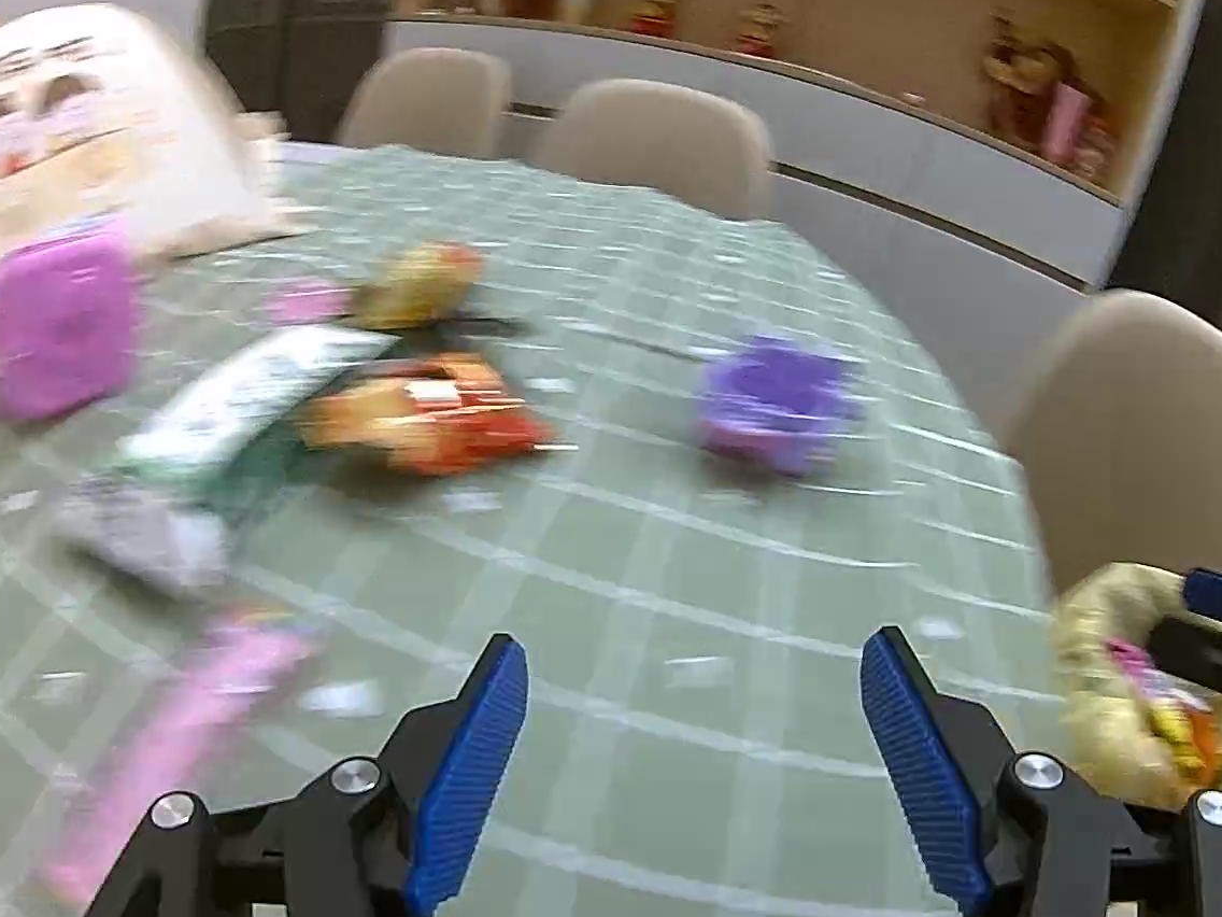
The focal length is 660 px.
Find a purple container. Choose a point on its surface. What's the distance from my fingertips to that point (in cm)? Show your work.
Where the fingertips would meet: at (690, 658), depth ≈ 13.1 cm
Purple container: at (759, 418), depth ≈ 28.5 cm
Ahead = object depth - fingertip depth = 28.5 - 13.1 = 15.4 cm
Right of the fingertips ≈ 3.0 cm
Down from the fingertips ≈ -6.4 cm
Total distance = √(ahead² + right² + down²) = √(15.4² + 3.0² + (-6.4)²) = 16.9 cm
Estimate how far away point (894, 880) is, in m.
0.161
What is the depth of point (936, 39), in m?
1.153
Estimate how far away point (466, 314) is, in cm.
33.8
